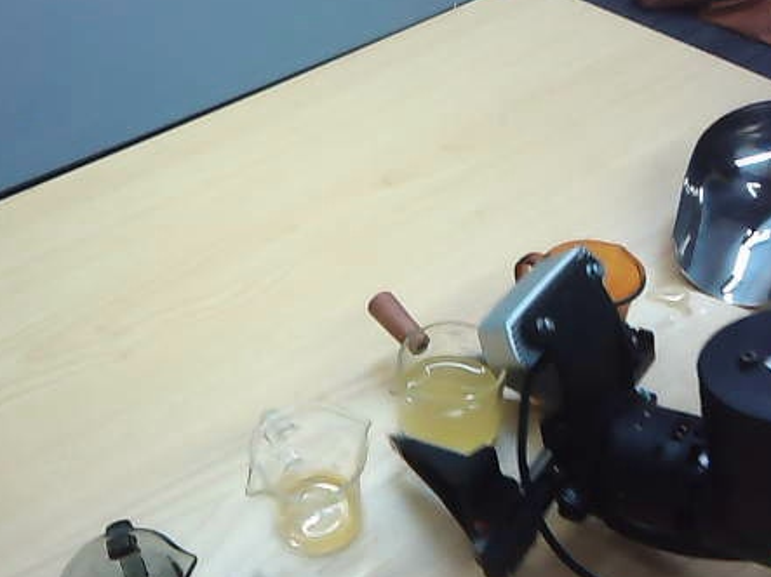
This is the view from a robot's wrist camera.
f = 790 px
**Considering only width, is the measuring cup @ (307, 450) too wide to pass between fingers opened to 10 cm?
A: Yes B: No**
B

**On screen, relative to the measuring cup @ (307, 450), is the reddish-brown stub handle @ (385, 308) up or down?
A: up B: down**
A

